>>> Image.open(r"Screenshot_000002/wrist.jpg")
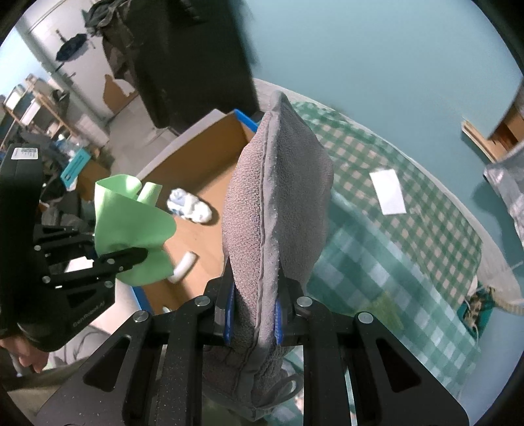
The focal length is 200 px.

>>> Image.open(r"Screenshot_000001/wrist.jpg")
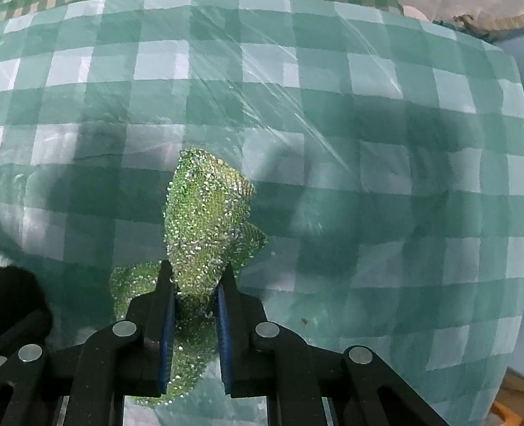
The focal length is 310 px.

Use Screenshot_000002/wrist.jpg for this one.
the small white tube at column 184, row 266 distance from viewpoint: 0.344 metres
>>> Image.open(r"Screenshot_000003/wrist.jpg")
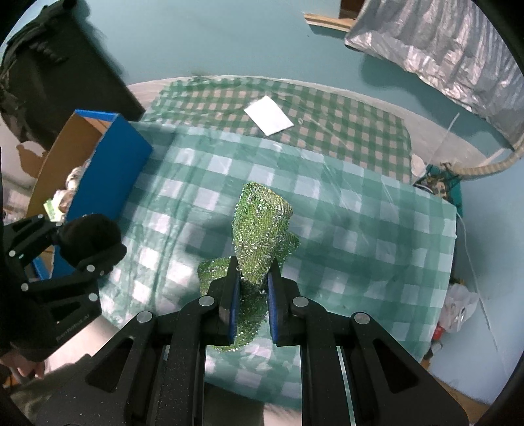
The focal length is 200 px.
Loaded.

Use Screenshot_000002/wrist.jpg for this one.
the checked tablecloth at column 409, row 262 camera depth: 0.278 metres
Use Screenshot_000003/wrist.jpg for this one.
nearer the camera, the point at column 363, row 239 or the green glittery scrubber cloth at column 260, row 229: the green glittery scrubber cloth at column 260, row 229
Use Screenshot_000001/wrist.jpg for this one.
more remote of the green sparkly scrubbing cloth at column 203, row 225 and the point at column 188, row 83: the point at column 188, row 83
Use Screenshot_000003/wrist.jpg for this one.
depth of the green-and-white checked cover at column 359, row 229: 0.259 metres
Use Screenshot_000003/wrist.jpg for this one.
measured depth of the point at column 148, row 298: 0.265 metres
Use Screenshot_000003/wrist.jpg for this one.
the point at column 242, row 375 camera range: 0.221 metres
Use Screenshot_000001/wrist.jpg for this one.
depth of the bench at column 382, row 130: 0.175 metres
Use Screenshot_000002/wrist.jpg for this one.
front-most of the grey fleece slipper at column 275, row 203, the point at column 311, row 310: the point at column 311, row 310
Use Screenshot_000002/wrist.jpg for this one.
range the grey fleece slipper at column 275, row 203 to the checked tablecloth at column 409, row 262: 0.339 metres
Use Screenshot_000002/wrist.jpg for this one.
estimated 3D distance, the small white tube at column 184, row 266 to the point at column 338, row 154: 0.724 metres
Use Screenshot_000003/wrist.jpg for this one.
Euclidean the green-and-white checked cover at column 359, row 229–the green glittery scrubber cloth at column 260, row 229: 0.217 metres
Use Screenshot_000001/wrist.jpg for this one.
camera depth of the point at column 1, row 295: 0.121 metres
